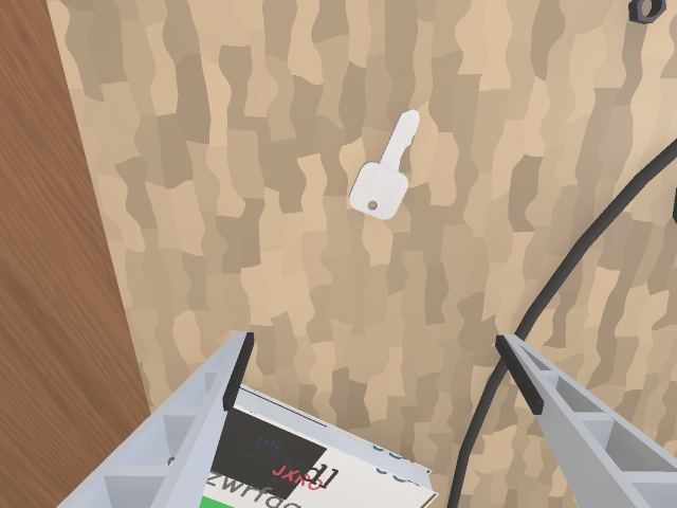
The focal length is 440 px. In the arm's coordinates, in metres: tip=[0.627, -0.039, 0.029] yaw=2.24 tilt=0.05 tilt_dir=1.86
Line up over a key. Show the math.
Key: at (385, 173)
Going straight down, the gripper lands at: (358, 256)
Gap right in the image ~ 0.010 m
Gap up in the image ~ 0.037 m
Image right, in the arm's axes = (cos(yaw), sin(yaw)) = (cos(2.24), sin(2.24)) = (-0.620, 0.784)
Image up, in the arm's axes = (-sin(yaw), cos(yaw)) = (-0.784, -0.620)
Move = gap right * image right + gap up * image up = 0.010 * (-0.620, 0.784) + 0.037 * (-0.784, -0.620) = (-0.035, -0.015) m
New position = tip + move = (0.627, -0.039) + (-0.035, -0.015) = (0.592, -0.054) m
Length of the move = sqrt((-0.035)**2 + (-0.015)**2) = 0.038 m
Lined up before the move (within 0.02 m)? 0.038 >= 0.02, so no
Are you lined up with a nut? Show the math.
Nut: at (652, 15)
Going straight down, the gripper lands at: (358, 256)
Gap right in the image ~ 0.101 m
Gap up in the image ~ 0.092 m
Image right, in the arm's axes = (cos(yaw), sin(yaw)) = (cos(2.24), sin(2.24)) = (-0.620, 0.784)
Image up, in the arm's axes = (-sin(yaw), cos(yaw)) = (-0.784, -0.620)
Move = gap right * image right + gap up * image up = 0.101 * (-0.620, 0.784) + 0.092 * (-0.784, -0.620) = (-0.135, 0.022) m
New position = tip + move = (0.627, -0.039) + (-0.135, 0.022) = (0.492, -0.017) m
Length of the move = sqrt((-0.135)**2 + 0.022**2) = 0.137 m
Lined up (within 0.02 m)? 0.137 >= 0.02, so no
